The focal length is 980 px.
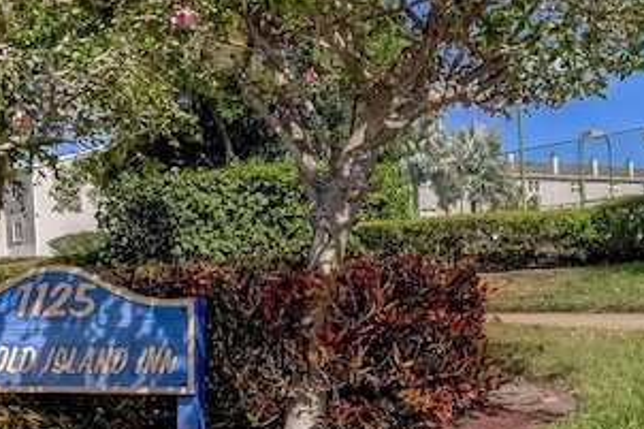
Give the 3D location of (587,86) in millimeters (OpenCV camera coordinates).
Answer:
(1800, -878, 6965)

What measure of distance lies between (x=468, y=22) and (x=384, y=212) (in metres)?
13.6

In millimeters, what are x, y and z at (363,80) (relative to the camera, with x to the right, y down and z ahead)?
(223, -739, 5460)

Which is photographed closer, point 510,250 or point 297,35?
point 297,35

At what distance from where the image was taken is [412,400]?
219 inches

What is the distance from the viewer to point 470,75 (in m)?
5.81

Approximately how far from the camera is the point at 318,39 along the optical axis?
5.40m

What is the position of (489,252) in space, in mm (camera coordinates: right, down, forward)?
(2750, 634, 16797)

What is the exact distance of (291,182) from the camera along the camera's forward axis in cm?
1658

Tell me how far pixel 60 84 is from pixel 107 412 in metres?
2.41

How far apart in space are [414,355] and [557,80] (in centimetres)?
227

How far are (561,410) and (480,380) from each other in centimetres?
50

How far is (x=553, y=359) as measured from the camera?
7940 millimetres

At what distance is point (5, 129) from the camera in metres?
7.14

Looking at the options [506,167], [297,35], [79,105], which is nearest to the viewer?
[297,35]

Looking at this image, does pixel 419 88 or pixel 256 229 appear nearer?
pixel 419 88

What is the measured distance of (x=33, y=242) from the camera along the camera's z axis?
38545 mm

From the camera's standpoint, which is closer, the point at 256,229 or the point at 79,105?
the point at 79,105

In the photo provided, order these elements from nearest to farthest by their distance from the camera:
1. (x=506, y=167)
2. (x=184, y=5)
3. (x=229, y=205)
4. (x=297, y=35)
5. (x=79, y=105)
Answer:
(x=184, y=5)
(x=297, y=35)
(x=79, y=105)
(x=229, y=205)
(x=506, y=167)

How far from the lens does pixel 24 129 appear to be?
6867 millimetres

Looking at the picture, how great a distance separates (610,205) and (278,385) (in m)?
11.5

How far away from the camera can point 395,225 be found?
17.6 m

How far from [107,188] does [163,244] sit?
162 centimetres
